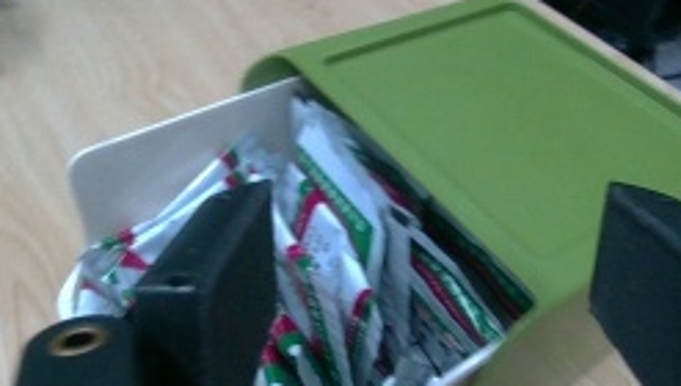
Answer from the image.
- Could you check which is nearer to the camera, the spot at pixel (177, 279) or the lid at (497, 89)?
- the spot at pixel (177, 279)
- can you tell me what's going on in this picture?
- a white container with a green cover sits open on a light wooden surface. it's stuffed with shiny packets in white, silver, red and green. dark gripper fingers reach in from the bottom and right edges of the view.
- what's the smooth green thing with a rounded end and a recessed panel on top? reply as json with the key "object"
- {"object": "container cover"}
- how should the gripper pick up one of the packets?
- gently pinch one edge and lift slowly
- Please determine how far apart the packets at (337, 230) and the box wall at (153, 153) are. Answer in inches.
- 3.0 in
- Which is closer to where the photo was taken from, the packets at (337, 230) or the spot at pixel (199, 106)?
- the packets at (337, 230)
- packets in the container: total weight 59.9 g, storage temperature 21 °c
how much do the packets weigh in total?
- 59.9 g
